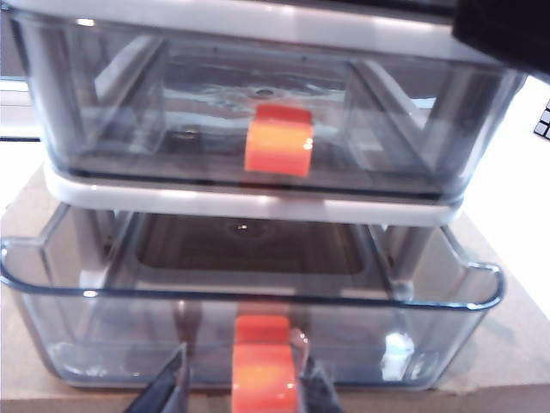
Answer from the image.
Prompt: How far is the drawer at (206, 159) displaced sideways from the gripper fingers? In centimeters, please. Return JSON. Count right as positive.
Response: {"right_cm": -1}

